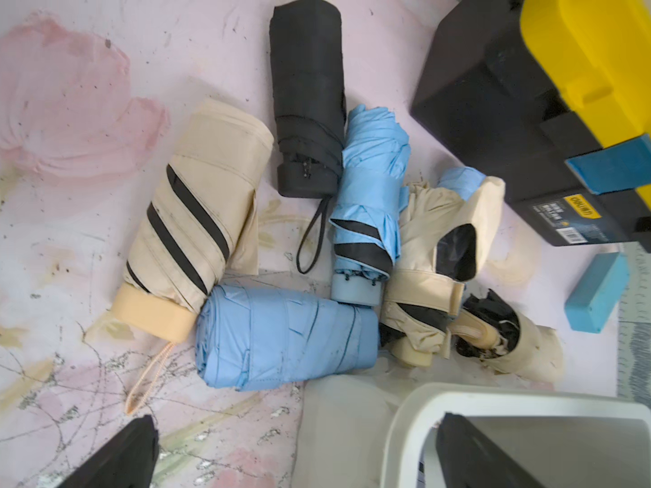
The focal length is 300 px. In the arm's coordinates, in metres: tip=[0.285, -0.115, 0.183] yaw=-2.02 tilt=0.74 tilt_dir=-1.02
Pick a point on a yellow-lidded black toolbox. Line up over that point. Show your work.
Yellow-lidded black toolbox: at (575, 96)
Spot straight below the gripper: (216, 366)
Offset right in the image ≈ 0.268 m
Offset up in the image ≈ 0.200 m
Image right, in the arm's axes = (cos(yaw), sin(yaw)) = (cos(-2.02), sin(-2.02)) = (-0.434, -0.901)
Image up, in the arm's axes = (-sin(yaw), cos(yaw)) = (0.901, -0.434)
Move = offset right × image right + offset up × image up = 0.268 × (-0.434, -0.901) + 0.200 × (0.901, -0.434) = (0.064, -0.328) m
Target = tip + move = (0.285, -0.115) + (0.064, -0.328) = (0.349, -0.443) m
Distance to move = √(0.064² + (-0.328)²) = 0.334 m
Lined up to begin with (within 0.02 m)? 0.334 ≥ 0.02, so no
